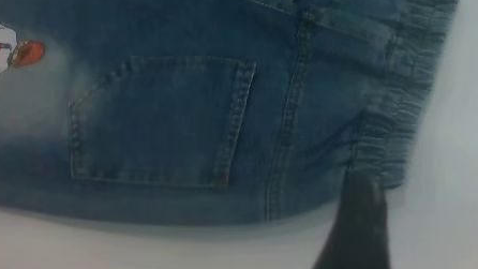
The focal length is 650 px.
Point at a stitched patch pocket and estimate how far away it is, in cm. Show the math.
Position in the image: (159, 123)
Edge pixels: (70, 113), (240, 124)
Size in pixels = √((240 - 70)² + (124 - 113)²) = 170 px
True size ≈ 12.8 cm
Distance = focal length × true size / size in pixels = 650 × 12.8 / 170 = 48.9 cm
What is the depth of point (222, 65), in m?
0.520
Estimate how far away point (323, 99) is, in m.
0.499
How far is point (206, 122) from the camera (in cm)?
48.8
